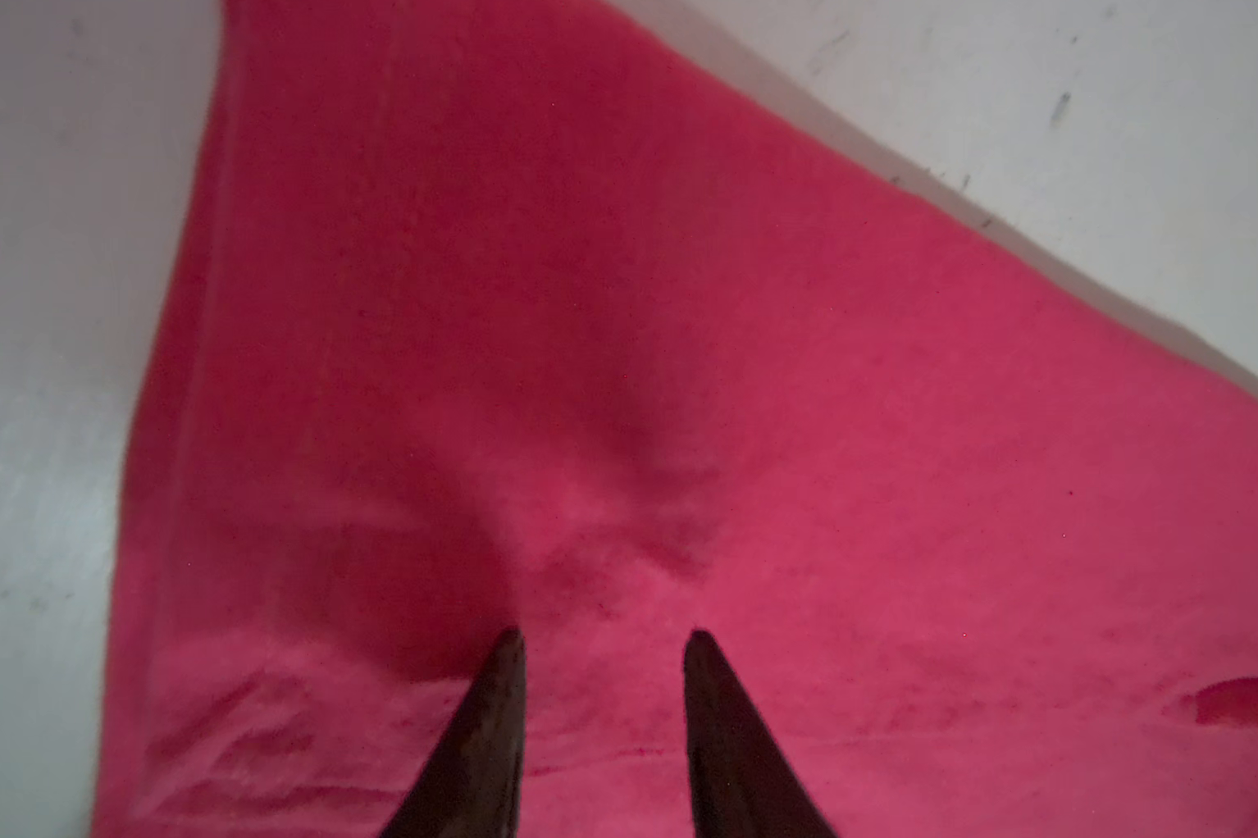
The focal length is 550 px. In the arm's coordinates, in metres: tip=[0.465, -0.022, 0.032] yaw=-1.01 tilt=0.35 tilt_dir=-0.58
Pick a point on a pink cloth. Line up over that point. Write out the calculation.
Pink cloth: at (581, 371)
Spot straight below the gripper: (576, 617)
Gap right in the image ≈ 0.002 m
Gap up in the image ≈ 0.046 m
Image right, in the arm's axes = (cos(yaw), sin(yaw)) = (cos(-1.01), sin(-1.01)) = (0.532, -0.847)
Image up, in the arm's axes = (-sin(yaw), cos(yaw)) = (0.847, 0.532)
Move = gap right × image right + gap up × image up = 0.002 × (0.532, -0.847) + 0.046 × (0.847, 0.532) = (0.040, 0.023) m
Goal = tip + move = (0.465, -0.022) + (0.040, 0.023) = (0.505, 0.001) m
Length of the move = √(0.040² + 0.023²) = 0.046 m
Lined up before the move (within 0.02 m)? 0.046 ≥ 0.02, so no
